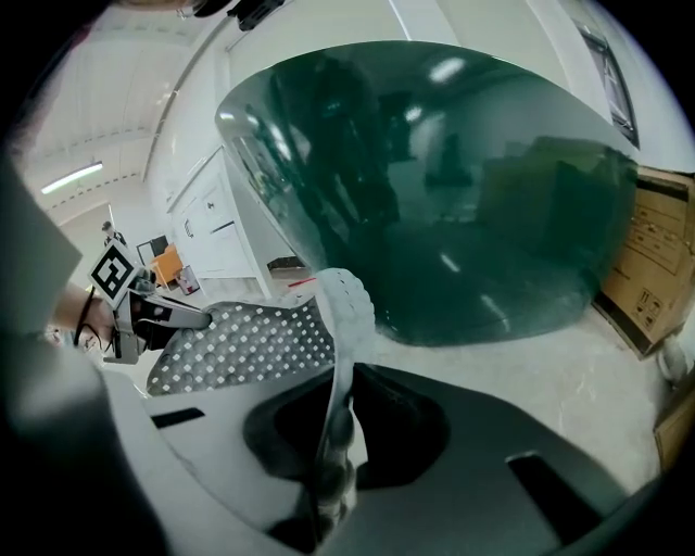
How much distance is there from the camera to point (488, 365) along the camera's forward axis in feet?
1.004

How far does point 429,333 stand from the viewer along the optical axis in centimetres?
36.9

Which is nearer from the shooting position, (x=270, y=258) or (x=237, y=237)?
(x=237, y=237)

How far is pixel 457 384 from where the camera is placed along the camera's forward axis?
0.292m

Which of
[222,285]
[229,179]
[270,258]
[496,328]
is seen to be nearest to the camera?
[496,328]

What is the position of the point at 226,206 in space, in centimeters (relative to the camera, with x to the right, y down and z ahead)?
(-55.1, -33.2, 59.0)

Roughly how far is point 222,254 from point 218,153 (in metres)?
0.515

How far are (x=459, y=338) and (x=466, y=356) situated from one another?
54 millimetres

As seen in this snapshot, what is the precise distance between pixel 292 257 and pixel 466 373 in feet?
4.028

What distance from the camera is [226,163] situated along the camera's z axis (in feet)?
1.610

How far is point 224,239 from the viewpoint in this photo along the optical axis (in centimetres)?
69.8

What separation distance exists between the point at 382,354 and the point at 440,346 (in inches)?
6.24

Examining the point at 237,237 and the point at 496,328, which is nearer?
the point at 496,328

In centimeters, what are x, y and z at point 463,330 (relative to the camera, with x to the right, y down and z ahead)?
(26.7, 11.6, 33.7)

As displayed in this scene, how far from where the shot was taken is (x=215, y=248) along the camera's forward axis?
30.23 inches

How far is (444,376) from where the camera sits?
0.320 metres

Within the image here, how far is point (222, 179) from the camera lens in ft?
1.719

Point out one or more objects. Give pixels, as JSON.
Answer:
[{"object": "mat", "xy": [240, 346]}]
